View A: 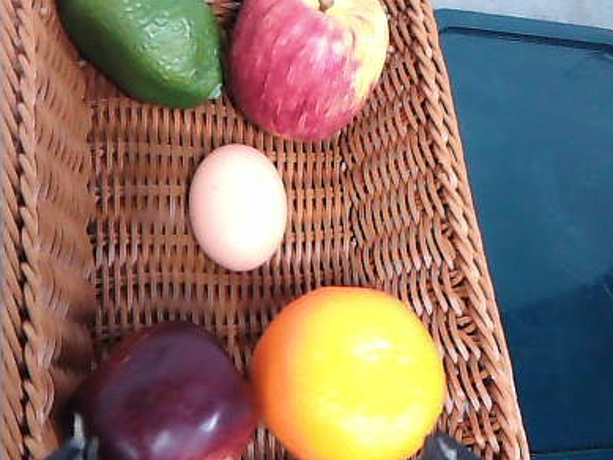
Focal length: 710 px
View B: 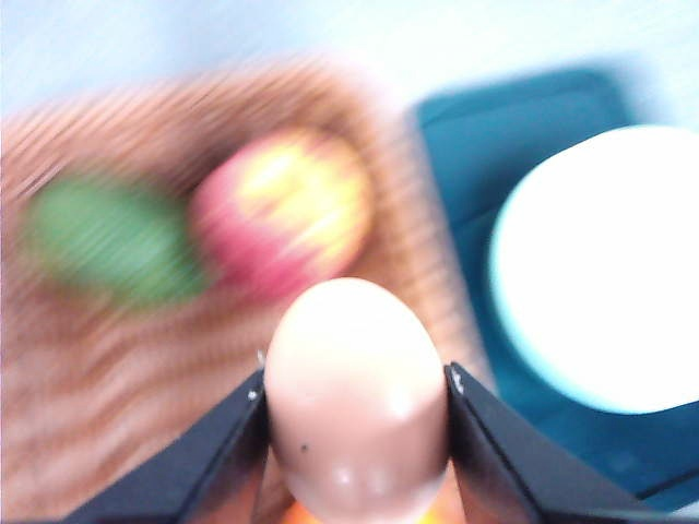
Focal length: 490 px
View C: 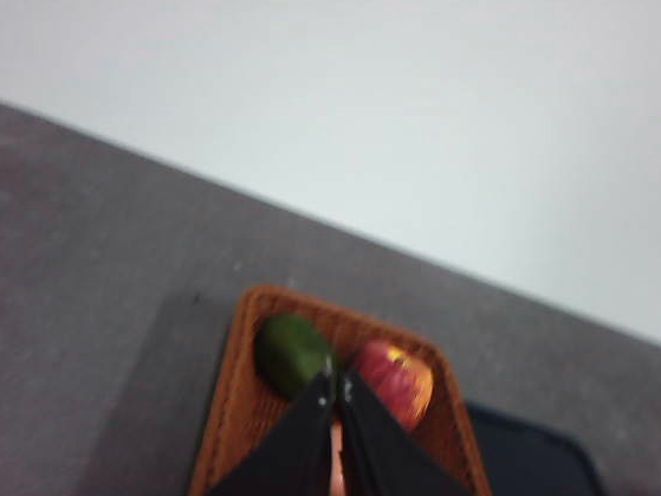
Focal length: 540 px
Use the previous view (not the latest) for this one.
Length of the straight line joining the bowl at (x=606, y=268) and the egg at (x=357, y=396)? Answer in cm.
24.2

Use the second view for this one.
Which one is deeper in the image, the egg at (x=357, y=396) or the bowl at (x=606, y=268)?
bowl

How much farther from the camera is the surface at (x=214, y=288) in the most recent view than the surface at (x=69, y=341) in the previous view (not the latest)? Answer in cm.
30.4

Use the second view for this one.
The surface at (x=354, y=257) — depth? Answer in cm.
26.0

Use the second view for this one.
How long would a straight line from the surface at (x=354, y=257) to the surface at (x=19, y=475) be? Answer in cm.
17.0

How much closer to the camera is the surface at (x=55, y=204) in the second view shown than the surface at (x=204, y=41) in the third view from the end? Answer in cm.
10.7

